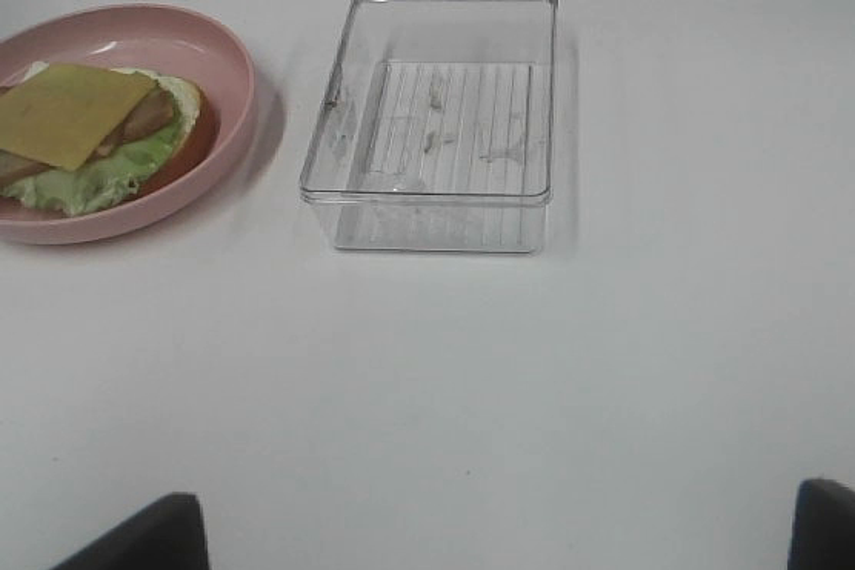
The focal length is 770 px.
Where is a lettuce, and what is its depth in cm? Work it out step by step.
Position in the image: (100, 183)
Edge pixels: (34, 207), (178, 139)
Size in pixels = sqrt((178 - 34)^2 + (207 - 139)^2) = 159 px
True size: about 8.7 cm
Depth = focal length * true size / size in pixels = 770 * 8.7 / 159 = 42.1 cm
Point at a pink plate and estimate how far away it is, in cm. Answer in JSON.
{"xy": [165, 39], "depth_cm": 53.0}
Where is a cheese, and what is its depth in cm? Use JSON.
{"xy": [89, 99], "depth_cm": 46.8}
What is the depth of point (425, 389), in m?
0.381
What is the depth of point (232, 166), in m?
0.478
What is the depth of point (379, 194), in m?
0.392
